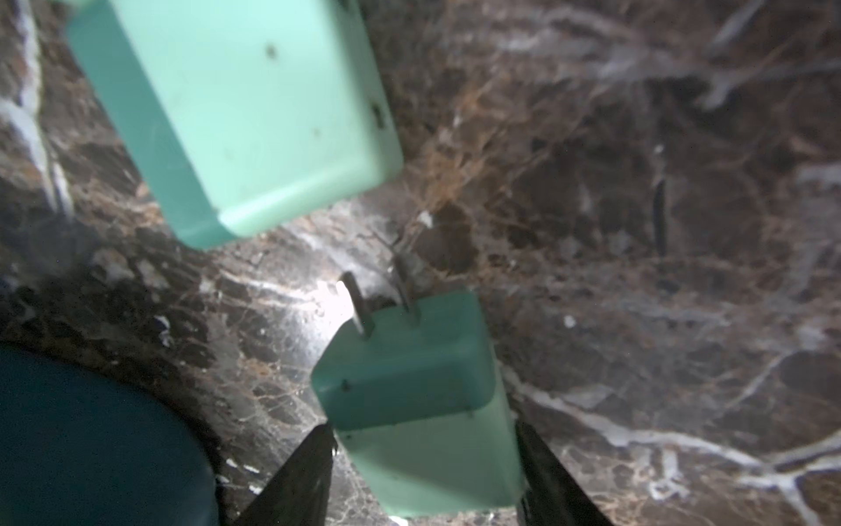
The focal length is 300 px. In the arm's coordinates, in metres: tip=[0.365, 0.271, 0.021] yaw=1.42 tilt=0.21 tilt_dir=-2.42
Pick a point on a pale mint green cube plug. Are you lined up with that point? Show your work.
Pale mint green cube plug: at (241, 94)
Going straight down, the gripper lands at: (418, 436)
Error right in the picture ≈ -0.025 m
Error up in the picture ≈ 0.087 m
Picture right, in the arm's axes = (cos(yaw), sin(yaw)) = (cos(1.42), sin(1.42)) = (0.150, 0.989)
Picture up, in the arm's axes = (-sin(yaw), cos(yaw)) = (-0.989, 0.150)
Move = error right × picture right + error up × picture up = -0.025 × (0.150, 0.989) + 0.087 × (-0.989, 0.150) = (-0.090, -0.012) m
New position = tip + move = (0.365, 0.271) + (-0.090, -0.012) = (0.275, 0.259) m
Length of the move = √((-0.090)² + (-0.012)²) = 0.091 m
Lined up (within 0.02 m)? 0.091 ≥ 0.02, so no
